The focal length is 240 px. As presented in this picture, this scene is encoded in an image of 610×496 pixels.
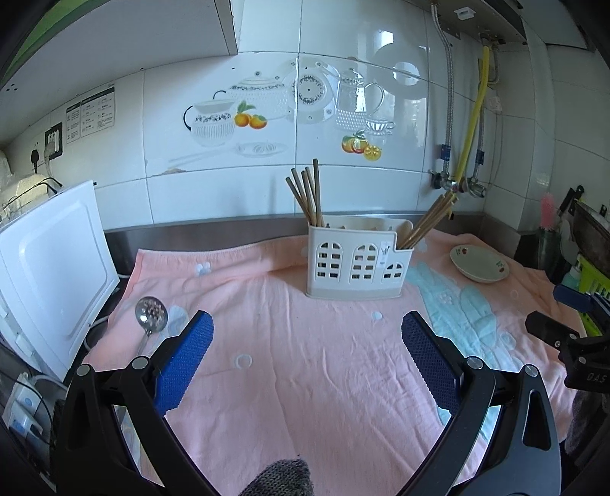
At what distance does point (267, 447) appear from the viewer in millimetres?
186

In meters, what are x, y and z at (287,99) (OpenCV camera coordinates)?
(-0.040, -0.295, 0.404)

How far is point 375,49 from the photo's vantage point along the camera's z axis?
0.376 meters

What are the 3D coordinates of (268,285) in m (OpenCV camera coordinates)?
(-0.078, 0.078, 0.462)

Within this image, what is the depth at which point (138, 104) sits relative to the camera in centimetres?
32.5

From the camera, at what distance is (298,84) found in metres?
0.393

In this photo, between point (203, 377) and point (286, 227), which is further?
point (286, 227)

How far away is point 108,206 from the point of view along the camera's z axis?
40.0 centimetres

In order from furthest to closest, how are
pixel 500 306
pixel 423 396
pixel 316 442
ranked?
pixel 500 306
pixel 423 396
pixel 316 442

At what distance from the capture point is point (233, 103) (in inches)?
15.16

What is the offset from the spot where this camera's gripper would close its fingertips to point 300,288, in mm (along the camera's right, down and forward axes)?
(-14, 48, 328)

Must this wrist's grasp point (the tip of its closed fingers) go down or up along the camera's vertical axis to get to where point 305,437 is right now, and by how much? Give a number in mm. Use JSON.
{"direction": "down", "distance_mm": 181}

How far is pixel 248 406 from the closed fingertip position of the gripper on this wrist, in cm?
20.4

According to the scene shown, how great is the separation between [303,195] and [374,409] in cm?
31.5

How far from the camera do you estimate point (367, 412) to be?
0.230 metres

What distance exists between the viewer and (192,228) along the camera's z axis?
45.9 cm

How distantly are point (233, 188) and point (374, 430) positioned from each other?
1.592 feet

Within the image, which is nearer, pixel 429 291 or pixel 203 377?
pixel 203 377

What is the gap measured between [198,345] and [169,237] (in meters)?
0.446

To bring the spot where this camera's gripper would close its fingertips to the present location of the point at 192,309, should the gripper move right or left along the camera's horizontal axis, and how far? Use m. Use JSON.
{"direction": "left", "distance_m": 0.206}

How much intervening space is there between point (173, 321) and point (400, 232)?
1.484ft

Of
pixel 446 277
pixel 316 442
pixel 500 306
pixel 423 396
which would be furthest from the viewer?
pixel 446 277

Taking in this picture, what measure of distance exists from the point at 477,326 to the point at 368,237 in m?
0.284

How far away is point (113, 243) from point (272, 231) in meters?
0.400

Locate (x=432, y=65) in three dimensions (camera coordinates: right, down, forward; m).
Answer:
(0.324, -0.469, 0.406)

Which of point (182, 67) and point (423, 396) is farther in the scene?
point (182, 67)

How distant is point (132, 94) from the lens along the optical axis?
0.310m
